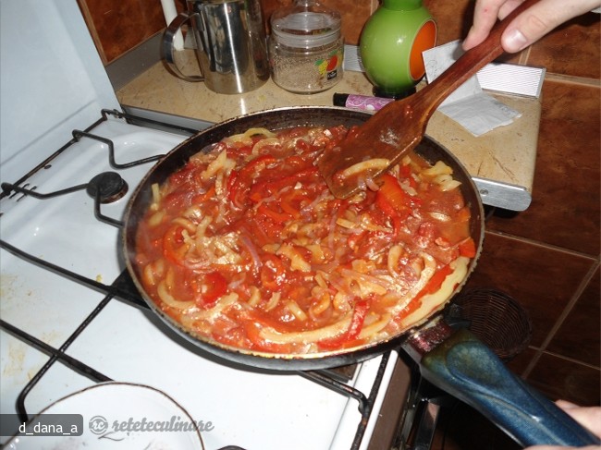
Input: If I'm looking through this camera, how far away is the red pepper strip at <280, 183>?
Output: 17.4 inches
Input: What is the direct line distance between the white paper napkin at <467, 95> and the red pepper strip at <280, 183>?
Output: 8.4 inches
